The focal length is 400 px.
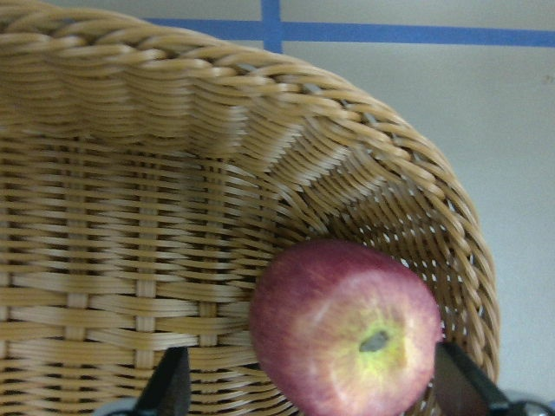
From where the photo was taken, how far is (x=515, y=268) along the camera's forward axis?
0.254 m

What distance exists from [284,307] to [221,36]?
5.50 inches

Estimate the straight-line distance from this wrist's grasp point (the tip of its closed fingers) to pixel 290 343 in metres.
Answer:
0.012

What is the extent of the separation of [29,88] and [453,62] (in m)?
0.217

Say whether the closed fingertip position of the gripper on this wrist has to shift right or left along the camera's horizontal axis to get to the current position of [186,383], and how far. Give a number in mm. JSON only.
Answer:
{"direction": "left", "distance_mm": 45}

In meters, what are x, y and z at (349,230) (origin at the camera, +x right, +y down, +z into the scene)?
(0.036, 0.013, 0.215)

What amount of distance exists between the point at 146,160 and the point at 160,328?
0.274 feet

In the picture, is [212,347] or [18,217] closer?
[18,217]

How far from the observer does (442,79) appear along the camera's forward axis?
23.4cm

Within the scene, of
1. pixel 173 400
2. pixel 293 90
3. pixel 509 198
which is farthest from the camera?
pixel 509 198

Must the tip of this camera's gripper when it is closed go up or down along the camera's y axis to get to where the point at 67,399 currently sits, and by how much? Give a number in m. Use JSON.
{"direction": "down", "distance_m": 0.035}

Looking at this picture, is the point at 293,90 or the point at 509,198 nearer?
the point at 293,90

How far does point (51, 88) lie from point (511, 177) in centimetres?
25.1

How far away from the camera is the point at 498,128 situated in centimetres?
24.4

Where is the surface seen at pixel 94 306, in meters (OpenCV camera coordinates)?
(-0.091, 0.049, 0.194)

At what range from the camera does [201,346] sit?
0.205 metres

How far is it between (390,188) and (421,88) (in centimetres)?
8.6

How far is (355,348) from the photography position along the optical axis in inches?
5.91

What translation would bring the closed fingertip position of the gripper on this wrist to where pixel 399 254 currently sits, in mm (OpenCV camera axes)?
(47, -36, 40)

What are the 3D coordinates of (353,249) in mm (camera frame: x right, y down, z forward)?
(30, 18, 168)

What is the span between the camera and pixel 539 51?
0.806 feet

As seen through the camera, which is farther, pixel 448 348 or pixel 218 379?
pixel 218 379

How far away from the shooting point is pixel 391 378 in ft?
0.503

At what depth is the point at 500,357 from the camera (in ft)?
0.844

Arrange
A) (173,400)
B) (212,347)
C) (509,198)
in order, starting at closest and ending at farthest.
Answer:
1. (173,400)
2. (212,347)
3. (509,198)

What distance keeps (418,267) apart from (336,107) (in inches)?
3.62

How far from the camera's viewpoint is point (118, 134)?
0.602 ft
